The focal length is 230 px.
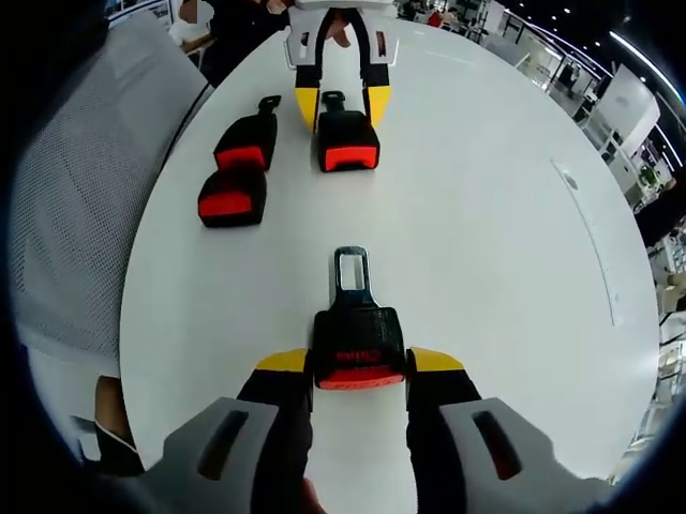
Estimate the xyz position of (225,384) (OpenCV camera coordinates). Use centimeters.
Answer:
(-8.1, 8.3, 11.3)

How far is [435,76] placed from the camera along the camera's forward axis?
30.4 centimetres

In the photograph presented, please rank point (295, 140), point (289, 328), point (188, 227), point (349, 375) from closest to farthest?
point (349, 375)
point (289, 328)
point (188, 227)
point (295, 140)

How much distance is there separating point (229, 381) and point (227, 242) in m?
0.101

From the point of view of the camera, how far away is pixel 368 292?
0.138m

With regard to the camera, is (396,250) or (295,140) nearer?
(396,250)

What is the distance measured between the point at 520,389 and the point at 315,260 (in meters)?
0.197

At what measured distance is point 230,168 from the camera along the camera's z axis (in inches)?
6.14

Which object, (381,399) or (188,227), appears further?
(188,227)

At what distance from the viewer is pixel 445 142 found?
0.222 metres

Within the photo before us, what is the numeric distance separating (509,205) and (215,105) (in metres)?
0.417

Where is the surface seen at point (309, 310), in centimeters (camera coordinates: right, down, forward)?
(-2.6, 3.4, 14.0)

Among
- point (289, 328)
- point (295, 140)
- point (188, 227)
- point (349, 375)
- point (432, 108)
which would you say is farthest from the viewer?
point (432, 108)

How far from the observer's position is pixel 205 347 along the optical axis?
0.121m

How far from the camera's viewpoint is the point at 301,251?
0.156m

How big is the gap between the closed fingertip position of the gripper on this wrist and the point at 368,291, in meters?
0.043

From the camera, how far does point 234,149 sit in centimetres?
15.5

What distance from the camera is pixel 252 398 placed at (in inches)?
2.44

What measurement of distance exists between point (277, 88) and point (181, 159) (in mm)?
177

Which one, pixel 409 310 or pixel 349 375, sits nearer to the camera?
pixel 349 375

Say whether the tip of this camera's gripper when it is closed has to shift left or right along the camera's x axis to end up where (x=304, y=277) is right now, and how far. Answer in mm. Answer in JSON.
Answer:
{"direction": "left", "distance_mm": 35}

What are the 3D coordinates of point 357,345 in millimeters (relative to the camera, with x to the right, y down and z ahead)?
(4, 48, 115)

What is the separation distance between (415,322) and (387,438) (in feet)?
0.268

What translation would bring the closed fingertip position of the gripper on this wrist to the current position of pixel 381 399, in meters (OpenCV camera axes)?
(0.015, 0.027, -0.006)

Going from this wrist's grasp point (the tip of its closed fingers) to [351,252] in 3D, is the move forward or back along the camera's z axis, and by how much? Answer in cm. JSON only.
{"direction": "forward", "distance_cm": 2.4}

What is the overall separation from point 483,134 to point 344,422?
0.356 metres

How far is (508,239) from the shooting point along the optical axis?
17.8cm
